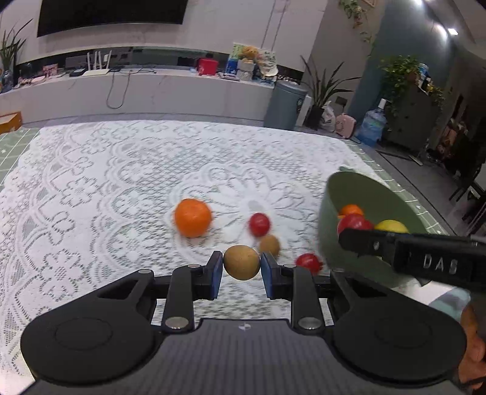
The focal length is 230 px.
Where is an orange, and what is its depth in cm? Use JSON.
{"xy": [193, 217], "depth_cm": 24.9}
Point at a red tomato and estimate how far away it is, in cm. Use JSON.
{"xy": [258, 224], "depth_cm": 28.6}
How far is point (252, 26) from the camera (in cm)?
145.9
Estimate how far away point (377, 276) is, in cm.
21.2
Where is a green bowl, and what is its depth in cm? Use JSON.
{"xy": [380, 203], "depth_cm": 34.5}
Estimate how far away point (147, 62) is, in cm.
146.1
